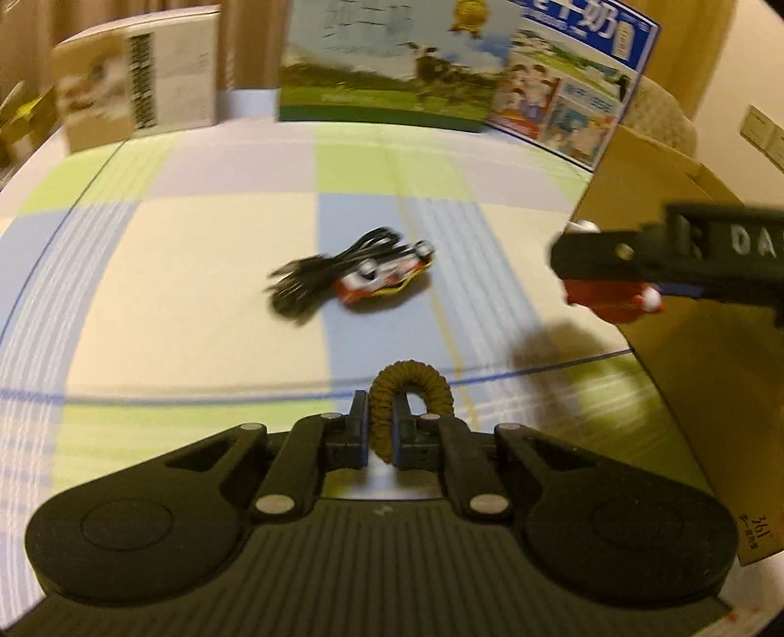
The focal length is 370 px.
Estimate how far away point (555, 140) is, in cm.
45.5
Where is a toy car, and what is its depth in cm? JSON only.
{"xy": [374, 277], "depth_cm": 19.1}
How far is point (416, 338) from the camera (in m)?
0.202
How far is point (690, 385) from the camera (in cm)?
18.4
